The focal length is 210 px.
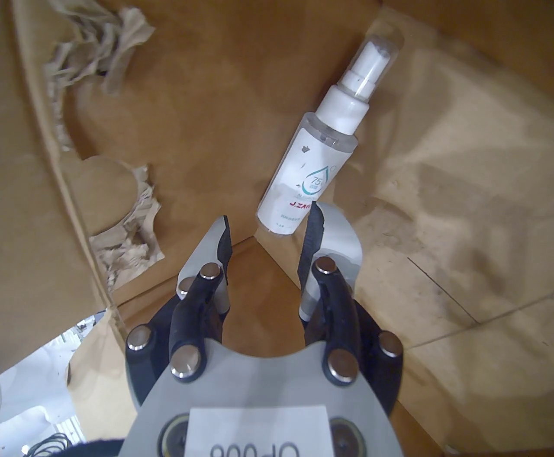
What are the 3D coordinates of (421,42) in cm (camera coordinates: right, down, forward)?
(8.1, -9.5, 9.6)

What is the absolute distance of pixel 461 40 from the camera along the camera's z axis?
85 mm

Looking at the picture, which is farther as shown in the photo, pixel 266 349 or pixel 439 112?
pixel 266 349

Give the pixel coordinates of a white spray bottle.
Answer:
(320,152)

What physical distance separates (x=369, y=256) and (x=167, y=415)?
0.511ft

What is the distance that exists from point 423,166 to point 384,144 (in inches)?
1.05

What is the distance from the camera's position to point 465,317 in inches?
4.96

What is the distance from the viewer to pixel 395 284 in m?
0.15

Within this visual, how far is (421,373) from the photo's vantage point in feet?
0.52

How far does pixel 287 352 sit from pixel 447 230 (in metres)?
0.15

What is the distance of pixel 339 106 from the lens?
114 mm

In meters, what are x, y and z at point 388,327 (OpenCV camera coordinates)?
(0.104, 0.087, 0.169)

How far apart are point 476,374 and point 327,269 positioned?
0.16m

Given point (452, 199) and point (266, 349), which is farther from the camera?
point (266, 349)

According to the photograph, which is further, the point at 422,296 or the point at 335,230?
the point at 422,296

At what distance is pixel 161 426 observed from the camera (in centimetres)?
4.9

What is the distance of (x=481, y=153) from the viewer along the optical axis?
97 millimetres

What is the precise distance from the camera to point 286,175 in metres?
0.15
